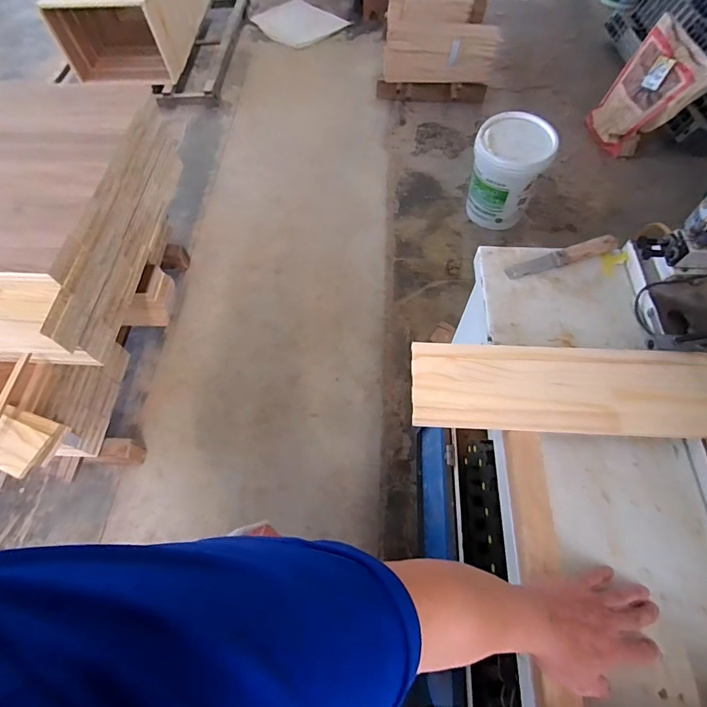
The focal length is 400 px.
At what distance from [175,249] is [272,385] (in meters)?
0.693

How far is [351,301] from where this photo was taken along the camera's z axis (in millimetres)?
1647

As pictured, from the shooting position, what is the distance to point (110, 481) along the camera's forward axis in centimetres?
130.3

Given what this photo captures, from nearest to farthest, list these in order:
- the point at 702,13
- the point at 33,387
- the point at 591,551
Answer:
the point at 591,551 < the point at 33,387 < the point at 702,13

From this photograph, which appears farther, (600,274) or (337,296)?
(337,296)

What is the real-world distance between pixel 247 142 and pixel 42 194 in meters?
1.347

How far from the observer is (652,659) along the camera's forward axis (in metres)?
0.429

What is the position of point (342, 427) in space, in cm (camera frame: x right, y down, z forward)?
(-3.8, 26.2, 140.7)

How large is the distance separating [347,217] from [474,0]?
1245 mm

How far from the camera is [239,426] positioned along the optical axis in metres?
1.425

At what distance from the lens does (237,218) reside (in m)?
1.868

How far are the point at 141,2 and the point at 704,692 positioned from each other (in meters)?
2.777

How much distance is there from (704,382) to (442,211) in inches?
57.02

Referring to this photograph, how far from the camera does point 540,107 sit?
7.186 ft

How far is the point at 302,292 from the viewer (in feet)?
5.543

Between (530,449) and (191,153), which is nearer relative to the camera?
(530,449)

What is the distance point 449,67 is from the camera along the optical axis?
1.985 m

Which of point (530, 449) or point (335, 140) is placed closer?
point (530, 449)

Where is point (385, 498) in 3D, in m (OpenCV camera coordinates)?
(0.104, 0.473, 1.291)

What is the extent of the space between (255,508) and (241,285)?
35.84 inches

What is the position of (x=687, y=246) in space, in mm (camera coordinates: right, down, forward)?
(494, -158, 586)

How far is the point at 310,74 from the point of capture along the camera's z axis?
2.399m

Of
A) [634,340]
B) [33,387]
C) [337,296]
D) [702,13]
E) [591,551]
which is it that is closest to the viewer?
[591,551]
